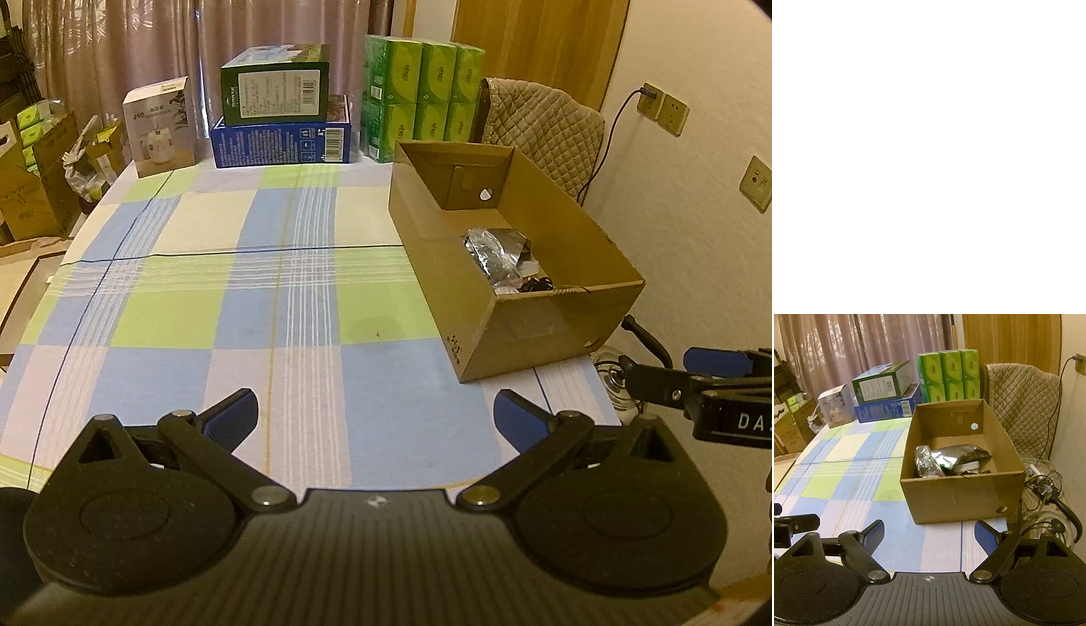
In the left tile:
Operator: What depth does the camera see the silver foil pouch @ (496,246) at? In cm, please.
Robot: roughly 35.1 cm
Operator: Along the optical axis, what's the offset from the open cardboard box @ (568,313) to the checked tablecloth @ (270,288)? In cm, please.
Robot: roughly 13.1 cm
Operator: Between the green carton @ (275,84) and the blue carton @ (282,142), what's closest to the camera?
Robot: the green carton
